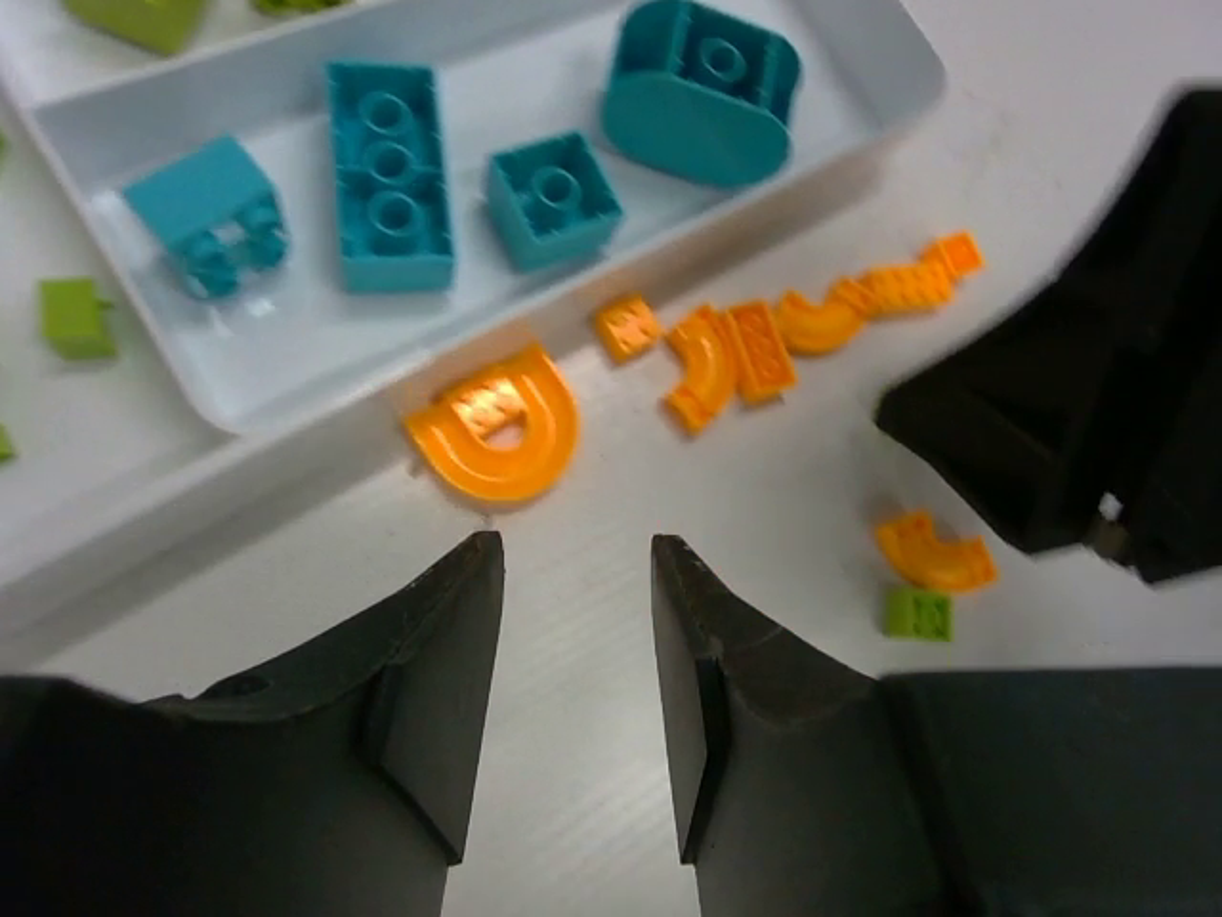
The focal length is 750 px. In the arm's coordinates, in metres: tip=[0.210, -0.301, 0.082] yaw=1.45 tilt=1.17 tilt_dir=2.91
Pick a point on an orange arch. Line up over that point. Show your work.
Orange arch: at (493, 425)
Going straight down, the gripper lands at: (534, 591)
Gap right in the picture ≈ -0.014 m
Gap up in the picture ≈ 0.048 m
Picture right, in the arm's axes = (cos(yaw), sin(yaw)) = (cos(1.45), sin(1.45)) = (0.121, 0.993)
Picture up, in the arm's axes = (-sin(yaw), cos(yaw)) = (-0.993, 0.121)
Move = gap right * picture right + gap up * picture up = -0.014 * (0.121, 0.993) + 0.048 * (-0.993, 0.121) = (-0.049, -0.008) m
New position = tip + move = (0.210, -0.301) + (-0.049, -0.008) = (0.161, -0.309) m
Distance to move = sqrt((-0.049)^2 + (-0.008)^2) = 0.050 m
Lined up before the move (within 0.02 m)? 0.050 >= 0.02, so no
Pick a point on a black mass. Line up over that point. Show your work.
Black mass: at (1089, 440)
Going straight down, the gripper lands at: (534, 591)
Gap right in the picture ≈ 0.108 m
Gap up in the picture ≈ 0.023 m
Picture right, in the arm's axes = (cos(yaw), sin(yaw)) = (cos(1.45), sin(1.45)) = (0.121, 0.993)
Picture up, in the arm's axes = (-sin(yaw), cos(yaw)) = (-0.993, 0.121)
Move = gap right * picture right + gap up * picture up = 0.108 * (0.121, 0.993) + 0.023 * (-0.993, 0.121) = (-0.010, 0.110) m
New position = tip + move = (0.210, -0.301) + (-0.010, 0.110) = (0.200, -0.191) m
Distance to move = sqrt((-0.010)^2 + 0.110^2) = 0.110 m
Lined up before the move (within 0.02 m)? 0.110 >= 0.02, so no
